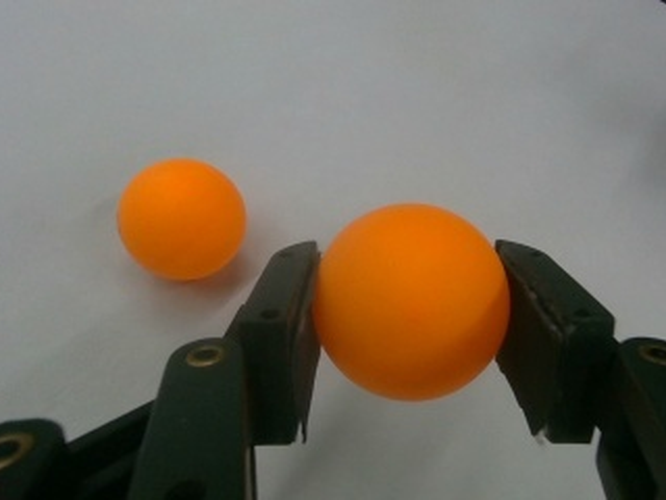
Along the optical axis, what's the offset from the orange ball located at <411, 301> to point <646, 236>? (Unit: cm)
Around 15.5 cm deeper.
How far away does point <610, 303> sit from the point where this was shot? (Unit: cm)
19.8 cm or so.
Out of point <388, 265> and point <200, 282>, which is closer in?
Point <388, 265>, by the look of it.
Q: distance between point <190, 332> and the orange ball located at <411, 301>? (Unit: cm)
I get 10.8 cm.
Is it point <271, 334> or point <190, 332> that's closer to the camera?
That's point <271, 334>.
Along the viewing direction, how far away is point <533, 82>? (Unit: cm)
27.6 cm from the camera.
